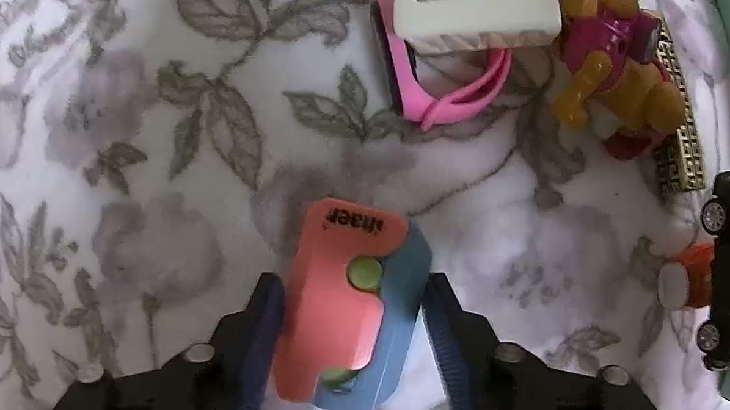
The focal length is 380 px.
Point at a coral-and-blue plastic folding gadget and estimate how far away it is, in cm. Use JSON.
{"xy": [345, 305], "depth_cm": 10.9}
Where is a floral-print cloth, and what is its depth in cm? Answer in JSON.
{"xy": [120, 85], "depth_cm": 14.6}
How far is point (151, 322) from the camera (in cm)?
13.4
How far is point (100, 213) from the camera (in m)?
0.14
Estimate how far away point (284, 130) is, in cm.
13.7
